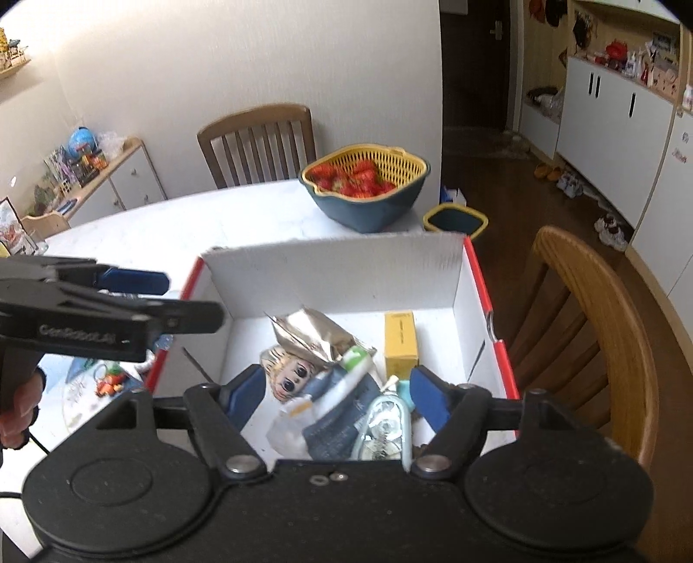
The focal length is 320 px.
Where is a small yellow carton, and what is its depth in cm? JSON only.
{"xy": [401, 342], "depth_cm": 29.4}
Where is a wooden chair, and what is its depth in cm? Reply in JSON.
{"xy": [598, 329], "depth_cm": 34.1}
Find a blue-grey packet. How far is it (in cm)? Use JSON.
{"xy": [338, 420], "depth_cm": 25.4}
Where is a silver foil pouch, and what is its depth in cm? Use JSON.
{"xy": [310, 334], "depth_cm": 29.5}
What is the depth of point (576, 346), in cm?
104.1
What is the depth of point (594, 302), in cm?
35.0
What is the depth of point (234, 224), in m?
0.548
